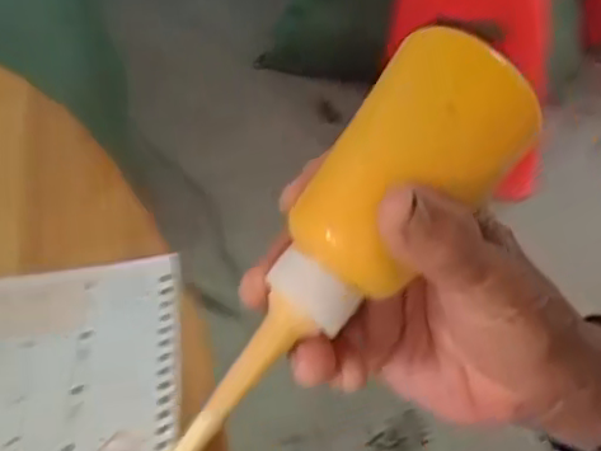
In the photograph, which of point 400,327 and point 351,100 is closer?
point 400,327

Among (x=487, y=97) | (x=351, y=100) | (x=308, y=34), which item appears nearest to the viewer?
(x=487, y=97)

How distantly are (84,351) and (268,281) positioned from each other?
0.134 metres

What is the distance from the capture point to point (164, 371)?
1.059ft

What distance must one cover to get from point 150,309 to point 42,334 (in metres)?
0.050

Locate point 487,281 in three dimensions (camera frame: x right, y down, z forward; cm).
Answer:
(5.9, 1.8, 23.5)

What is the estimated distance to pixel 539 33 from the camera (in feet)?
4.542

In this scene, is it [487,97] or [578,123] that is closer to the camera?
[487,97]

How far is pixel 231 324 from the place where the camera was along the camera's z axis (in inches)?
38.13

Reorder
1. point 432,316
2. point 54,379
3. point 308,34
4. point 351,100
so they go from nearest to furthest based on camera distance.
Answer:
point 432,316 < point 54,379 < point 308,34 < point 351,100

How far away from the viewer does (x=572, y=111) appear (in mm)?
1716

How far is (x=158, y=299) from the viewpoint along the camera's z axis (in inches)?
13.99

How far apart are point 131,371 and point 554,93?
1.551m

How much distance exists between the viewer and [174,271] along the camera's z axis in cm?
36.9

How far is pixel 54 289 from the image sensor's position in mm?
366

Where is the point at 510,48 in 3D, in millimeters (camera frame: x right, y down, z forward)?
(388, -327, 1389)

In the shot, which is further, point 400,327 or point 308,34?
point 308,34

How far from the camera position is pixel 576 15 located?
5.340 ft

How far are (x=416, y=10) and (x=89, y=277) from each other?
3.547ft

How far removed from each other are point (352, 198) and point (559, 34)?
1.556 metres

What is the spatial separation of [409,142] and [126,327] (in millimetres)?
180

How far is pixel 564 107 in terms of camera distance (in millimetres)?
1719

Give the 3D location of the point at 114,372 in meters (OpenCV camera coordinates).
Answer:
(-0.082, 0.065, 0.324)
